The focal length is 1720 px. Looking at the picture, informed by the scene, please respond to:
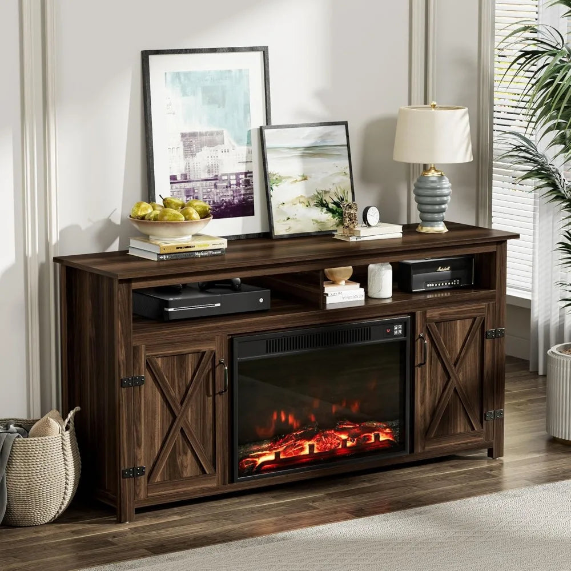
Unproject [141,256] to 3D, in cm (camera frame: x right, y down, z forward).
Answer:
(-52, -11, 626)

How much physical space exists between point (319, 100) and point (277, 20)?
43cm

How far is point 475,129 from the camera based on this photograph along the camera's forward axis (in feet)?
26.1

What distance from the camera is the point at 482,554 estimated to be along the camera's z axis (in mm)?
5681

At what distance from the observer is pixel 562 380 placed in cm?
738

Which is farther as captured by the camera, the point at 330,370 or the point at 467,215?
the point at 467,215

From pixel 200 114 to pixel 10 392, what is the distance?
4.31 ft

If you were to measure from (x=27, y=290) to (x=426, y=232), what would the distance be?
1784 mm

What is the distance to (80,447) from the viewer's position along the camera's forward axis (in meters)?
6.44

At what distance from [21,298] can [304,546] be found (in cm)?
144

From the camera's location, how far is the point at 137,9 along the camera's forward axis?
6.50 metres

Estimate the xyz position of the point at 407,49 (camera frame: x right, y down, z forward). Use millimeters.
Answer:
(541, -1041, 7610)

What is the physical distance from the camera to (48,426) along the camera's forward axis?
6.03m

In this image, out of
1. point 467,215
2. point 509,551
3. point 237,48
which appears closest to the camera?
point 509,551

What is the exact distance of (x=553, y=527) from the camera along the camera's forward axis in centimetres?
604

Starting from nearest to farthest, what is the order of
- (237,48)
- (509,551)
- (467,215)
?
1. (509,551)
2. (237,48)
3. (467,215)

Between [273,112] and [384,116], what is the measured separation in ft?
2.29

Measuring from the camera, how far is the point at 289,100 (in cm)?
715

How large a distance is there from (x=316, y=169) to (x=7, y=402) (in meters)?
1.68

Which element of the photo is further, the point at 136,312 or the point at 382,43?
the point at 382,43

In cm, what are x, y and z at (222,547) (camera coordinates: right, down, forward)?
(-21, 87, 572)

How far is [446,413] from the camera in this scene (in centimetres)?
704
